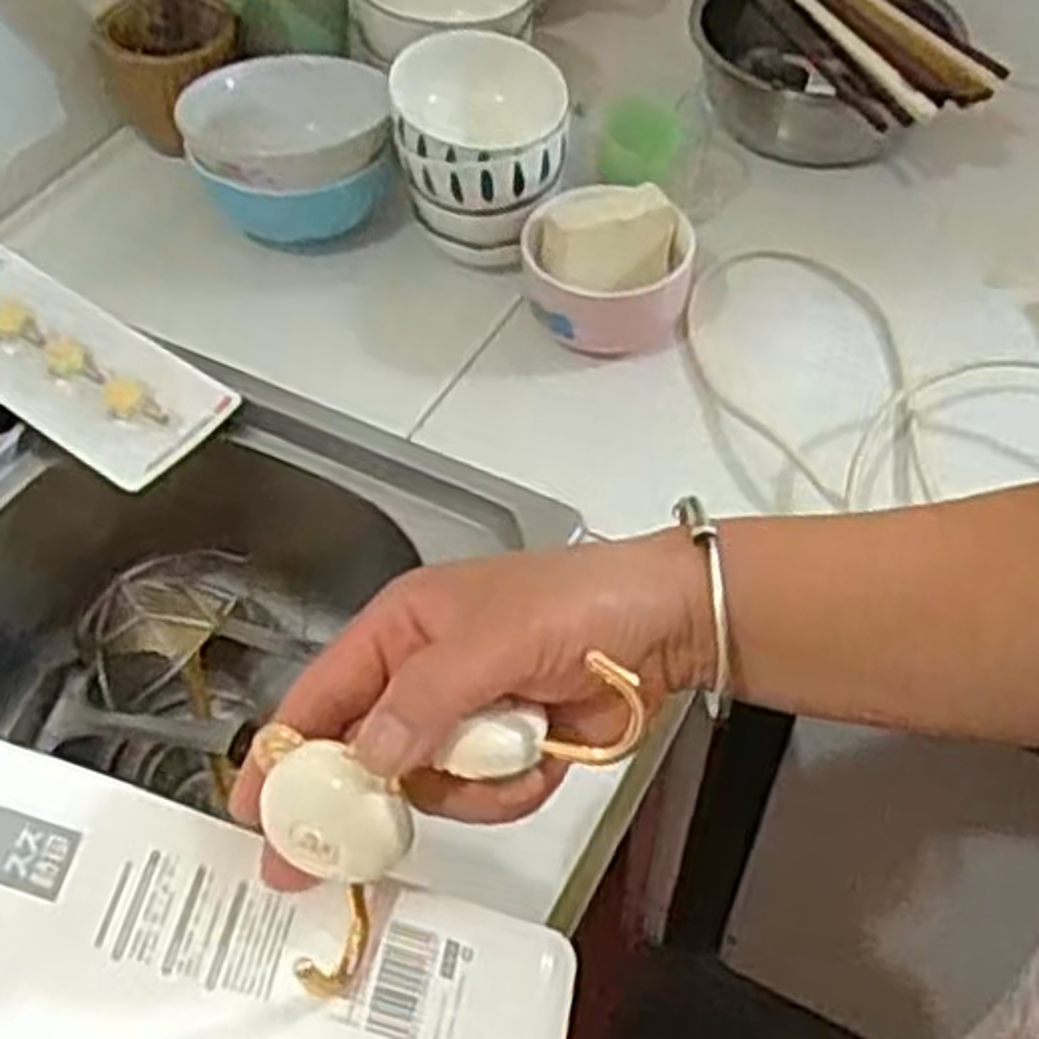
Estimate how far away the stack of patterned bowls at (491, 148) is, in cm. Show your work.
Opposite edges: (480, 30), (480, 268)
Real size: about 16.0 cm
Apparent size = 268 - 30 = 238 px
Focal length: about 1280 px
Distance = focal length * real size / apparent size = 1280 * 16.0 / 238 = 86.1 cm
